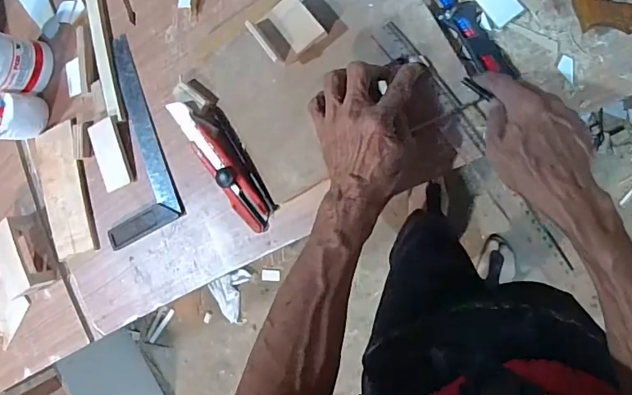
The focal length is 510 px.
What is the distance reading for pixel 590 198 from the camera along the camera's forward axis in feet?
1.091

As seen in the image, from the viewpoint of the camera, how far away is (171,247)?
0.591 meters

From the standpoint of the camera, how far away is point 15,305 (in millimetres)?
682

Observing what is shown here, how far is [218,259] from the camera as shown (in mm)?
573

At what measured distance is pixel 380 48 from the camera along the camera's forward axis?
1.614 feet

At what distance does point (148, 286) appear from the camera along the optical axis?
1.981 ft

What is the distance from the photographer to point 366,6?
496mm

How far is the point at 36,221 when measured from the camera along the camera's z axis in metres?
0.656

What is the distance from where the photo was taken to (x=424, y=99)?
0.473m
